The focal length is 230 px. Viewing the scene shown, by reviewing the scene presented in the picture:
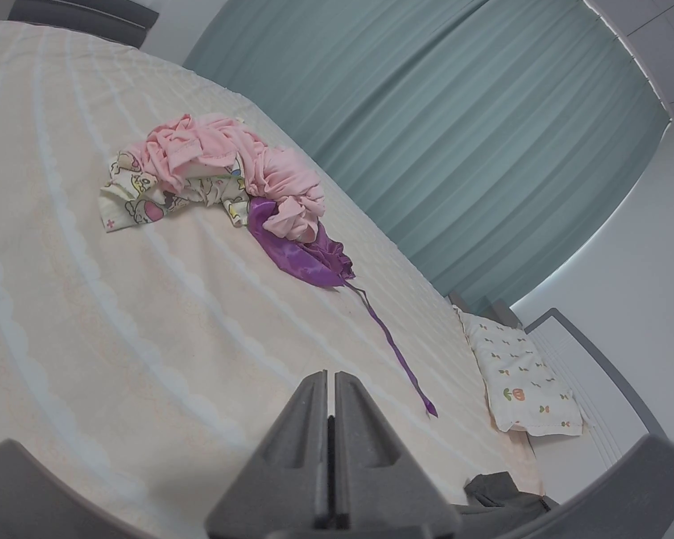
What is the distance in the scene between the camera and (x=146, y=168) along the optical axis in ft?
0.61

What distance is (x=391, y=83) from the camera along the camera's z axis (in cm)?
113.1

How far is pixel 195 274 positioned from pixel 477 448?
0.61 meters

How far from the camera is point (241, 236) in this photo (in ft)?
1.02

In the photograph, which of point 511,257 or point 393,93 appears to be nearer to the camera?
point 393,93

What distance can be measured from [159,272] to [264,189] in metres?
0.20

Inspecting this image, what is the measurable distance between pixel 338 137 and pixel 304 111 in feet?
0.93

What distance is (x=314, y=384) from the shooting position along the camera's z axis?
87 millimetres

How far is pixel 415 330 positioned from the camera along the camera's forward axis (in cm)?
56.0

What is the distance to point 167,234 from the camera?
0.21 m

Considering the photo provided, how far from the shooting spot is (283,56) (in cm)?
116.2

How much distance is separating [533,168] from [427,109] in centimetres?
75.2

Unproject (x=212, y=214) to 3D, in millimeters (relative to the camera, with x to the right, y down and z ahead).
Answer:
(-173, -76, 291)

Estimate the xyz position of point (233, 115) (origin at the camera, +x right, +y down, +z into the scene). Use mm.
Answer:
(-359, -535, 662)

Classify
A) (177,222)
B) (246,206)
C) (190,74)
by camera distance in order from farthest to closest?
(190,74) → (246,206) → (177,222)

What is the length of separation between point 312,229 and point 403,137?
1.22m

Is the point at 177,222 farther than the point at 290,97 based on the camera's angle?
No

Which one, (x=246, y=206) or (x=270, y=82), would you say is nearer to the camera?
(x=246, y=206)

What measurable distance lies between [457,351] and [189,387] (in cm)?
79.2

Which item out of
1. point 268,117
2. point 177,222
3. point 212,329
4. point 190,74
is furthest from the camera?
point 268,117

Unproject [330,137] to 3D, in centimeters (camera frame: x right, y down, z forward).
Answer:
(-3.9, -81.6, 130.8)

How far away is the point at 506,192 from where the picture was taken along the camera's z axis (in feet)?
3.88

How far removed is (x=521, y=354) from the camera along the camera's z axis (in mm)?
828
